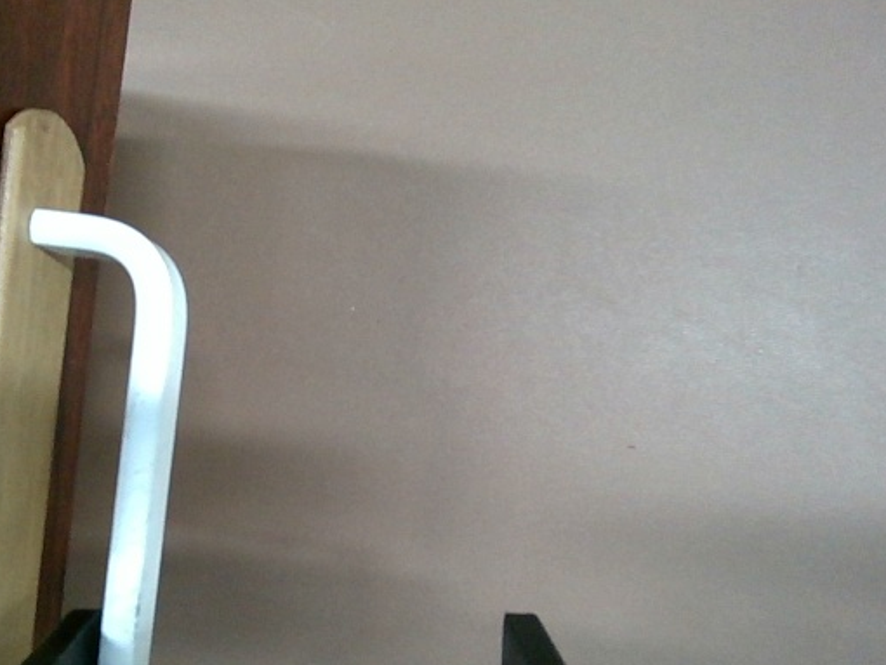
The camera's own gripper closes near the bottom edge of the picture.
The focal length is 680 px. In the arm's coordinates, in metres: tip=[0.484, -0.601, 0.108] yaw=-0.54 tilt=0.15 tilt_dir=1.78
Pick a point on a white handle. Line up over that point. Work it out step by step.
White handle: pixel (85, 235)
Where the gripper would land: (352, 548)
Offset right in the image ≈ -0.037 m
Offset up in the image ≈ 0.095 m
Image right, in the arm's axes = (cos(yaw), sin(yaw)) = (cos(-0.54), sin(-0.54)) = (0.858, -0.514)
Image up, in the arm's axes = (-sin(yaw), cos(yaw)) = (0.514, 0.858)
Move = offset right * image right + offset up * image up = -0.037 * (0.858, -0.514) + 0.095 * (0.514, 0.858) = (0.017, 0.101) m
Goal = tip + move = (0.484, -0.601) + (0.017, 0.101) = (0.501, -0.500) m
Distance to move = sqrt(0.017^2 + 0.101^2) = 0.102 m
Lined up to begin with (within 0.02 m)? 0.102 >= 0.02, so no
